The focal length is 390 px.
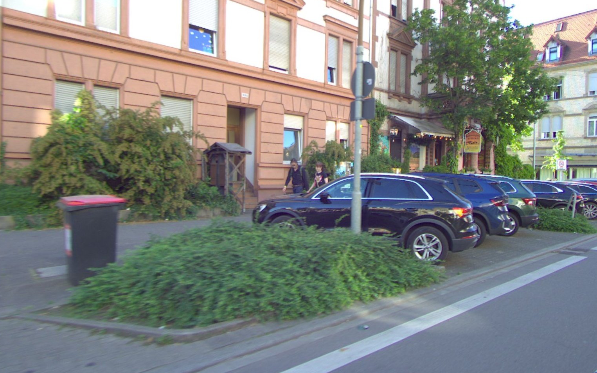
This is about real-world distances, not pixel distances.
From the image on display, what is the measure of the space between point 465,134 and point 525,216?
10.6 metres

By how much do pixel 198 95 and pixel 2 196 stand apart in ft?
20.2

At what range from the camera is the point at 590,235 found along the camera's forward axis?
11.0 m

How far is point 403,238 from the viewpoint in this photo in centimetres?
695

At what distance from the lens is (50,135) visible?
8.60m

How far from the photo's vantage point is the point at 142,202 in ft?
33.1

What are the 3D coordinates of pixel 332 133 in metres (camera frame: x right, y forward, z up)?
(1.51, 17.02, 2.24)

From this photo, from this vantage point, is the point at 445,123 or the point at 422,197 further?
the point at 445,123

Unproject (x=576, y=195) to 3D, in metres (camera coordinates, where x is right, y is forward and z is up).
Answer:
(9.04, 12.68, -0.27)

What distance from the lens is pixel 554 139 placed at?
1524 inches

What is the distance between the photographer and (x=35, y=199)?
863cm

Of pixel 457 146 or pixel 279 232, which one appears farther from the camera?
pixel 457 146

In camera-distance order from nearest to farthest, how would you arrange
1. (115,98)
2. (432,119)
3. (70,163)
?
(70,163), (115,98), (432,119)

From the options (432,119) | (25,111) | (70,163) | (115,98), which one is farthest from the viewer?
(432,119)

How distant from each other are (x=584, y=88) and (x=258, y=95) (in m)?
36.9

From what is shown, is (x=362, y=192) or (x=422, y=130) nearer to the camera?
(x=362, y=192)

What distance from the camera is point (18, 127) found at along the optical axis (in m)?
9.55

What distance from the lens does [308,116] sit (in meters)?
15.9

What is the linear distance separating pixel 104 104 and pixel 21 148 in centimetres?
221

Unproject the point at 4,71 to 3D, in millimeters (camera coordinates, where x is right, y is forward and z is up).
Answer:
(-7145, 9333, 2693)

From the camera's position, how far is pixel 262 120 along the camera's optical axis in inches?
565

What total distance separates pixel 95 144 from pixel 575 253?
1100 cm

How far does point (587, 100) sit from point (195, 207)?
133 ft
